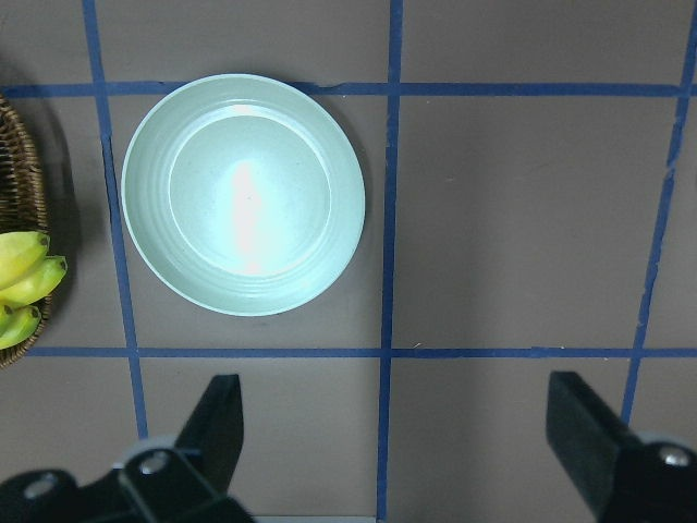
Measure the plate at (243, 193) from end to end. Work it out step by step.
Physical size ≈ 19.6 cm
Opposite edges: (122, 195), (364, 195)
Size in the image = 364 - 122 = 242 px
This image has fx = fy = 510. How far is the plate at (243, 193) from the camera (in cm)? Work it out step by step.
Depth = focal length · physical size / size in the image = 510 · 19.6 / 242 = 41.3 cm
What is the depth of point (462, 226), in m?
0.448
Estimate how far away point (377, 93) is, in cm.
41.5
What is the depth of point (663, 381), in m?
0.496
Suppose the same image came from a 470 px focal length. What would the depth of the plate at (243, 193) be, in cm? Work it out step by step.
Depth = focal length · physical size / size in the image = 470 · 19.6 / 242 = 38.1 cm
